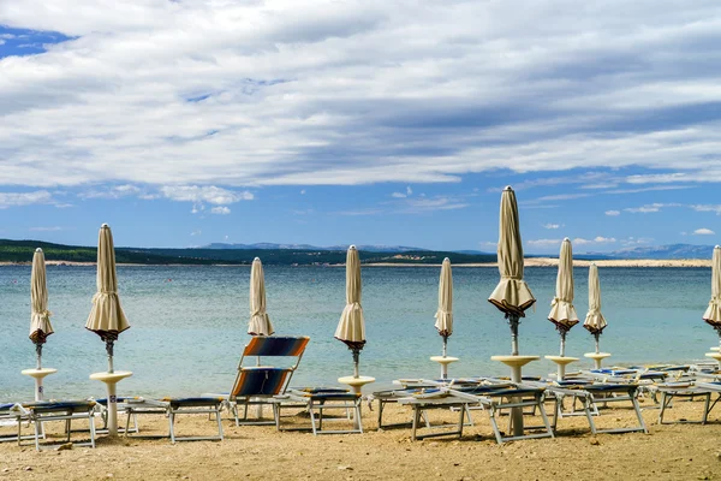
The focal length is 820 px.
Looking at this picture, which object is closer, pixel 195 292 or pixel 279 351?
pixel 279 351

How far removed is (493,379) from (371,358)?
11969 millimetres

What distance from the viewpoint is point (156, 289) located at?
234 ft

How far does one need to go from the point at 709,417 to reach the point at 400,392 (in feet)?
11.4

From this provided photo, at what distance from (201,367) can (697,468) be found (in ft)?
50.4

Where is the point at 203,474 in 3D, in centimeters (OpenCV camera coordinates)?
(-126, 188, 662)

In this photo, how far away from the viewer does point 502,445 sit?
7.50 meters

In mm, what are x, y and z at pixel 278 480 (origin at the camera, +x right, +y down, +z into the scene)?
(-633, 1844, 6340)

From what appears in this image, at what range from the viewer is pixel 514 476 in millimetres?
6207

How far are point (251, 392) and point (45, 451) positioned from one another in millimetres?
2695

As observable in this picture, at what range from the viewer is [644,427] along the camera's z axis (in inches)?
318

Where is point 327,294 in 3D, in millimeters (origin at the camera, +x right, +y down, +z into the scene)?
(-2535, 4102, 63219)

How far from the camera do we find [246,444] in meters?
8.40

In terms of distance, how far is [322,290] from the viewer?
226 ft

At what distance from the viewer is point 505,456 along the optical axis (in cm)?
695

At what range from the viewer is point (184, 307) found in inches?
1857

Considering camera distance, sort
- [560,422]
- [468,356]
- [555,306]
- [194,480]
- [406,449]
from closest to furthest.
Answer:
[194,480] → [406,449] → [560,422] → [555,306] → [468,356]

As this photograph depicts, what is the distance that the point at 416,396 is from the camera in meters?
8.22

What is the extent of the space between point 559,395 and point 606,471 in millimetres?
2096

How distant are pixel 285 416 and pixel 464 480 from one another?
5287 millimetres

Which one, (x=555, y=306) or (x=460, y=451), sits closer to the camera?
(x=460, y=451)

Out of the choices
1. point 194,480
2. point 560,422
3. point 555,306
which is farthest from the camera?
point 555,306

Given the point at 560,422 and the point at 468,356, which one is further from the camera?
the point at 468,356
